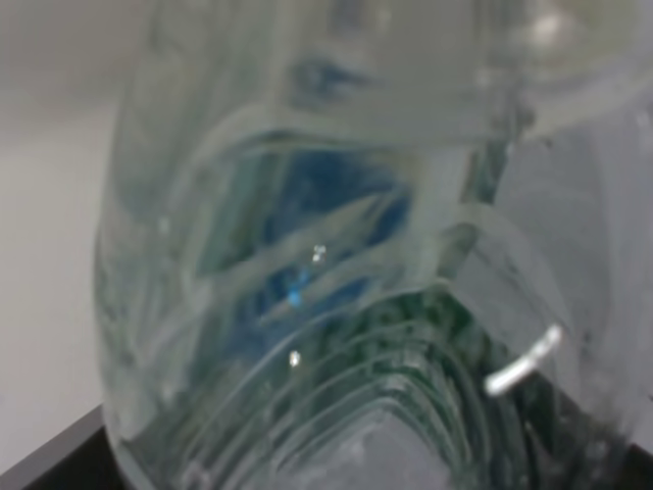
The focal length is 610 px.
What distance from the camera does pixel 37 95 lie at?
211mm

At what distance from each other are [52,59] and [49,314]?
12.0 cm

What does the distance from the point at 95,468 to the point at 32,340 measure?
20.4 centimetres

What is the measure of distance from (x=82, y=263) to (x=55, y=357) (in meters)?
0.061

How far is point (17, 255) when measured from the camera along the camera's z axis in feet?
0.802

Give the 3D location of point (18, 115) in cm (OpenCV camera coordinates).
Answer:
(-10.3, -4.5, 21.0)

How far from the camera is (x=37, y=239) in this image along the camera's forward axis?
9.68 inches

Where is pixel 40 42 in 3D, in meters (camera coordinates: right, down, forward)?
(-0.092, -0.067, 0.202)

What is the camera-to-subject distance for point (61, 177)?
0.237 metres

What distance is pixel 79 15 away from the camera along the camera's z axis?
20.8 cm

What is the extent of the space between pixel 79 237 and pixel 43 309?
0.040 m

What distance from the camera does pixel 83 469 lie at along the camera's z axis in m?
0.097

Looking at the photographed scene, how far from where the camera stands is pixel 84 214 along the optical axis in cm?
25.5

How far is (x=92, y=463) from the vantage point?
100mm
